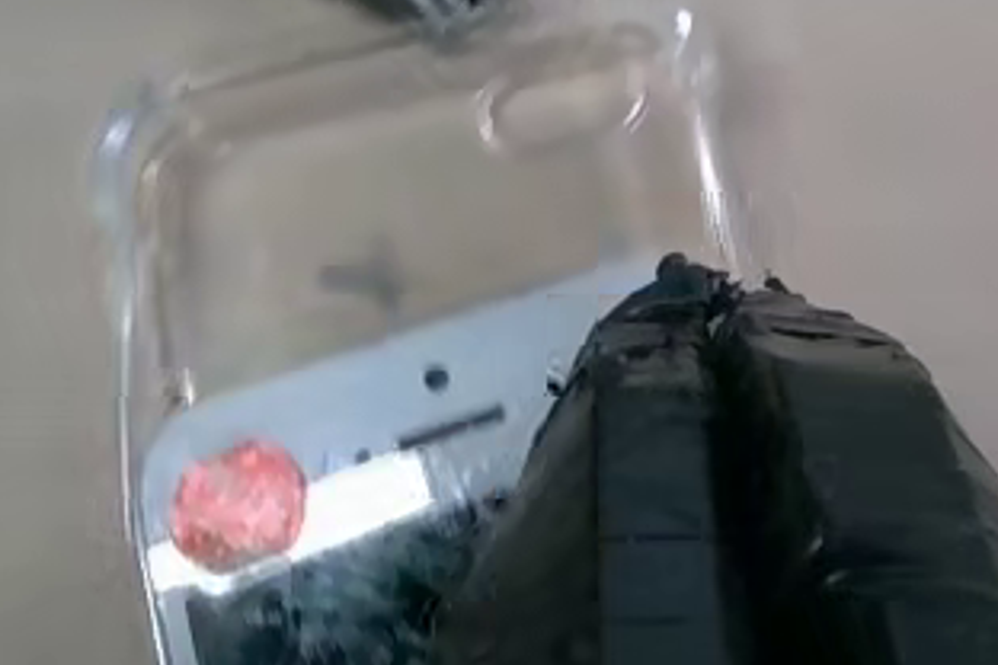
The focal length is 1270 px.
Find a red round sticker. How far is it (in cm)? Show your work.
Pixel: (238, 513)
Opposite edges: (172, 526), (304, 485)
Span in pixels = √((304 - 172)² + (526 - 485)²) = 138 px
True span ≈ 1.1 cm
Distance = focal length × true span / span in pixels = 1270 × 1.1 / 138 = 10.1 cm
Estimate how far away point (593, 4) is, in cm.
11.8
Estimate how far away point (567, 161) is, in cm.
11.6
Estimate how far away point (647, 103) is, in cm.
11.7
